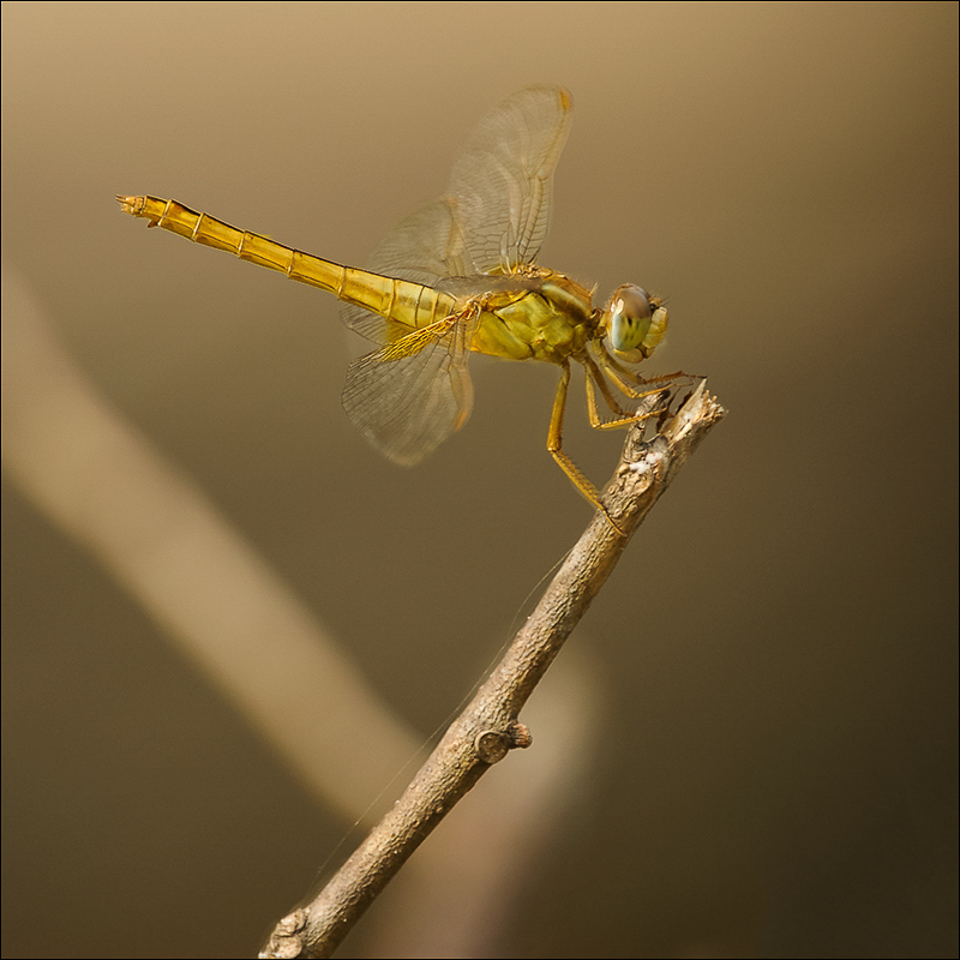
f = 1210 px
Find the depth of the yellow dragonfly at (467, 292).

0.084 meters or so.

